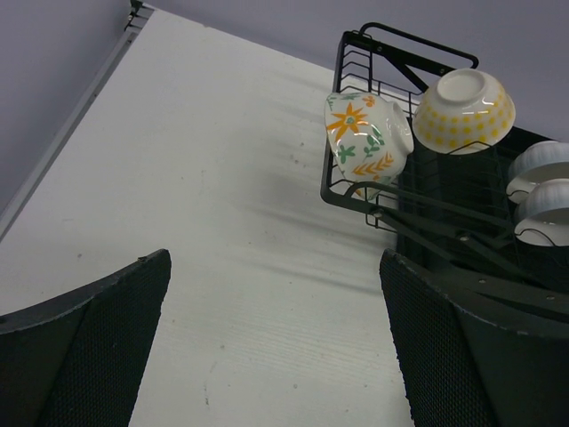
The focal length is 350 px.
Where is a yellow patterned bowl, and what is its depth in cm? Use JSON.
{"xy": [465, 113], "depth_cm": 39.7}
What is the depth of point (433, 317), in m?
0.097
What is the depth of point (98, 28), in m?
0.544
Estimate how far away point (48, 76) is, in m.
0.463
